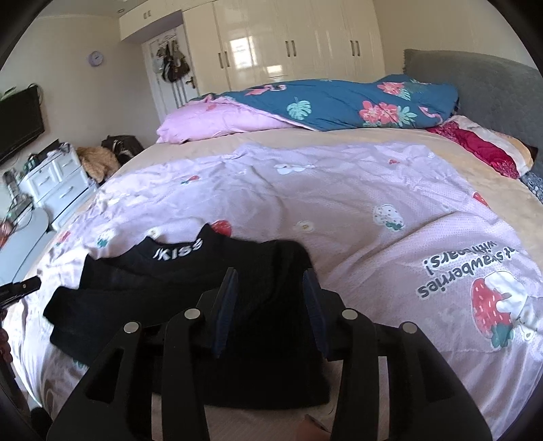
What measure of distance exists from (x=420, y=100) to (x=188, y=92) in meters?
3.00

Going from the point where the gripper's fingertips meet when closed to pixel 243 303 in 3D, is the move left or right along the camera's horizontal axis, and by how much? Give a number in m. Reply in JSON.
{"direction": "left", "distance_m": 0.031}

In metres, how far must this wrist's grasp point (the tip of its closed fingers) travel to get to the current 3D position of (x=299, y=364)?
0.10

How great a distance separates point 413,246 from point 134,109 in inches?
133.30

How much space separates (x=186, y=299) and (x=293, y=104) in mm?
928

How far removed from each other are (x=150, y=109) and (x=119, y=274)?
11.282 ft

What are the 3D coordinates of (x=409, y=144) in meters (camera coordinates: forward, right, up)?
(0.538, 0.462, 0.261)

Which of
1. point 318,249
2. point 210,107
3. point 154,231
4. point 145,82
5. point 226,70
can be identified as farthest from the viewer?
point 145,82

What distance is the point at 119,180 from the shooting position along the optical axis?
61.7 cm

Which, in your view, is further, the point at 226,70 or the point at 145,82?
the point at 145,82

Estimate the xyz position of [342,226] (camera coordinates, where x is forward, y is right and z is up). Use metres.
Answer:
(0.321, 0.118, -0.006)

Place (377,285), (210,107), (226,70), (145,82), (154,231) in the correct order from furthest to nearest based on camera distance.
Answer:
1. (145,82)
2. (226,70)
3. (210,107)
4. (154,231)
5. (377,285)

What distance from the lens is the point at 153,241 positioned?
34.8 centimetres

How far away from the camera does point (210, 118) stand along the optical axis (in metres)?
1.03

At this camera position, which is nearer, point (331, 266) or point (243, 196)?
point (331, 266)

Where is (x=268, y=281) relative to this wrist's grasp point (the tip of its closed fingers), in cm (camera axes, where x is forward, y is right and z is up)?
(11.3, -0.3, -3.4)

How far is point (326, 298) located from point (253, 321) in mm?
142

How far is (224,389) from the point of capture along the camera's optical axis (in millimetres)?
145

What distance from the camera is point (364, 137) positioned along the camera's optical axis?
705 millimetres

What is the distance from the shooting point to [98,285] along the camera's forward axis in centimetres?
26.8

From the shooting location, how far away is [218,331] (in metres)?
0.07

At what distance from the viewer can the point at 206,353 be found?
0.06m

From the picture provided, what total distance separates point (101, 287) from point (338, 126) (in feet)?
3.25

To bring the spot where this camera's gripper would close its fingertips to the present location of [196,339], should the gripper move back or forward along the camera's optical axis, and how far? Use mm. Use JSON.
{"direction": "back", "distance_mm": 65}

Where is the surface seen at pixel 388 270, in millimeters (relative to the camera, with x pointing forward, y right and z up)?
(239, 158, -63)

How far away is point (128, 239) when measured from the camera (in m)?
0.39

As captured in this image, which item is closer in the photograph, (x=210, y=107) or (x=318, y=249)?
(x=318, y=249)
